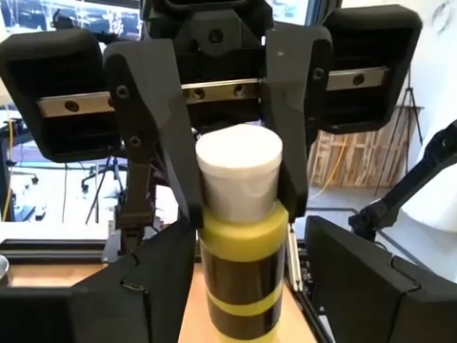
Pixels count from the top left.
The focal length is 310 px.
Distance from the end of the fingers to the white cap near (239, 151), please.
3.2 centimeters
